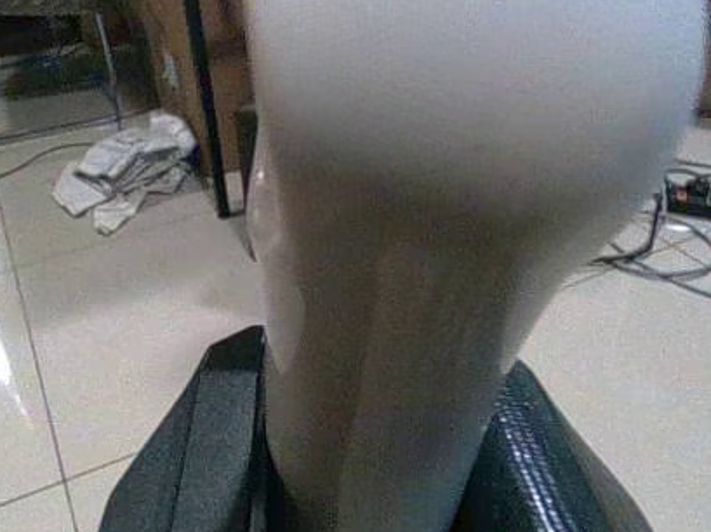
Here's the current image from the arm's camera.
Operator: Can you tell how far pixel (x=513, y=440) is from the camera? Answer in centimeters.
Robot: ~6.7 cm
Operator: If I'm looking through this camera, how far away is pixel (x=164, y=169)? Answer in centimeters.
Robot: ~133.2 cm
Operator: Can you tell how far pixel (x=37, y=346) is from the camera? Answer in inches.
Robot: ~39.9 in
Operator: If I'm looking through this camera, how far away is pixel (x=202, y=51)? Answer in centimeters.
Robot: ~112.9 cm
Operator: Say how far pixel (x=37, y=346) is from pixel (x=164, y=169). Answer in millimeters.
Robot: ~452 mm
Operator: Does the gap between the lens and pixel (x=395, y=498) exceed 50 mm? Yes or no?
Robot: yes
